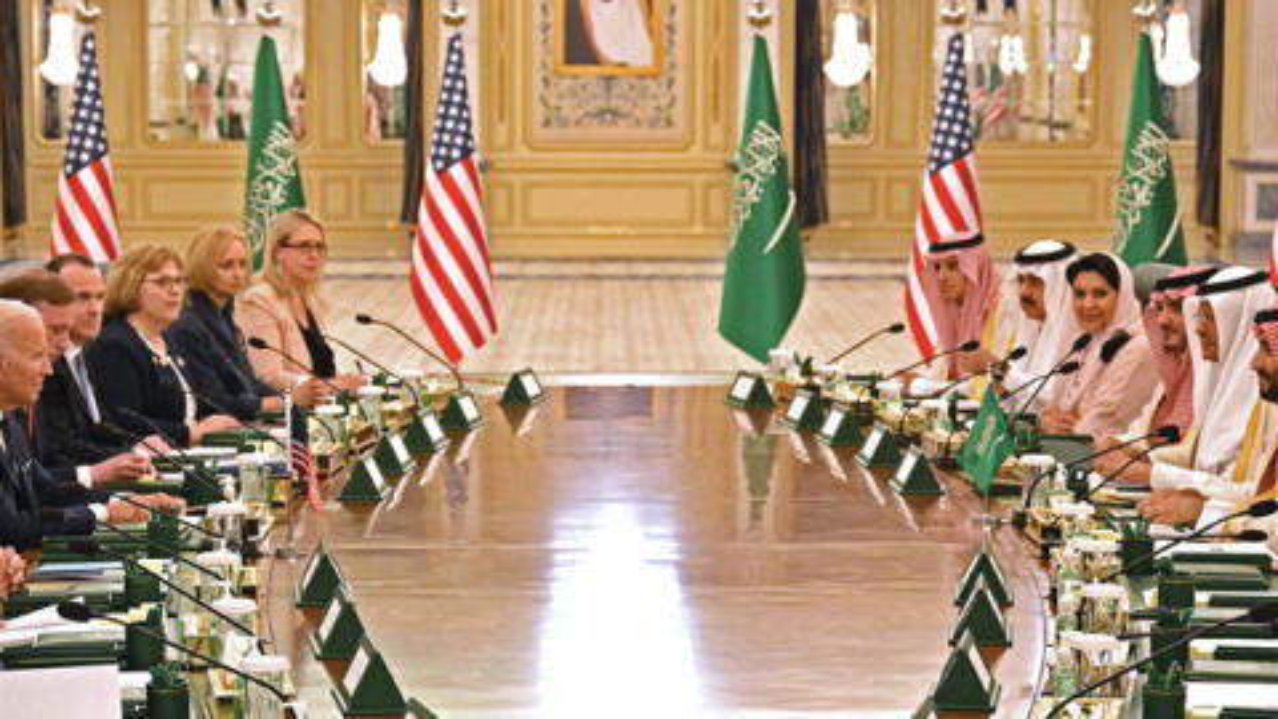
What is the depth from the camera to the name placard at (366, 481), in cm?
748.2
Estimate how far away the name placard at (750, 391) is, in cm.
1007.9
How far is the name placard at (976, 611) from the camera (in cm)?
528.0
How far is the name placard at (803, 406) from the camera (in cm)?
935.8
